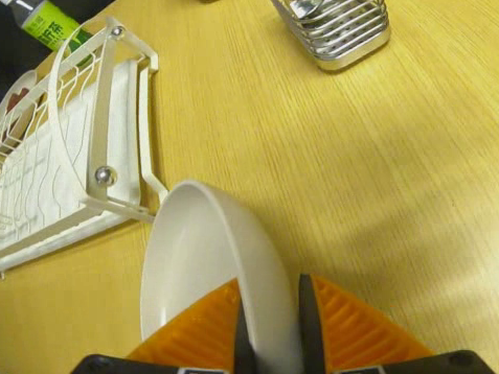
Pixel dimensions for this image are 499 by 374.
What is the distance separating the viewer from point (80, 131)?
15.76 inches

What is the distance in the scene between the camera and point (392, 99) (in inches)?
8.61

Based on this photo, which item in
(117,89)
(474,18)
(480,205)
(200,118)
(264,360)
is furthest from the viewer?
(117,89)

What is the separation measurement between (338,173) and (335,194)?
0.055 feet

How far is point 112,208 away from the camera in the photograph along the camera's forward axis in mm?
239

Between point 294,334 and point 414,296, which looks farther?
point 414,296

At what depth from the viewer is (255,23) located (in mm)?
316

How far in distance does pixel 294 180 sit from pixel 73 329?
31.6cm

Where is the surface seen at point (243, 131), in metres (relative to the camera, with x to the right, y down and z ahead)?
(-0.005, -0.051, 0.276)

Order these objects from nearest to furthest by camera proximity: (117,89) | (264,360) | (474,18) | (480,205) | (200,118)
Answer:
(264,360) → (480,205) → (474,18) → (200,118) → (117,89)

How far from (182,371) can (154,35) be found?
0.453 m

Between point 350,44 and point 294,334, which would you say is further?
point 350,44

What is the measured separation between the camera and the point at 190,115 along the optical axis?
31.5cm

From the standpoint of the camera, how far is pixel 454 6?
8.27 inches

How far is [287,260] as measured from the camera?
22.2 cm

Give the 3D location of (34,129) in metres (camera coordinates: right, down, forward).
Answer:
(-0.378, -0.100, 0.504)

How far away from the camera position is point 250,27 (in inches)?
12.50

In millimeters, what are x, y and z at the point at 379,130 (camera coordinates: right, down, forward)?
(89, -43, 217)

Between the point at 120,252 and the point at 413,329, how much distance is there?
0.853 ft

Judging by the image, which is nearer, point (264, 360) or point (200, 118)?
point (264, 360)

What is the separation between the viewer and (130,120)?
1.072 ft

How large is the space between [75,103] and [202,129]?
0.833 feet

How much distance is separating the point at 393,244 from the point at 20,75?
93.2 centimetres
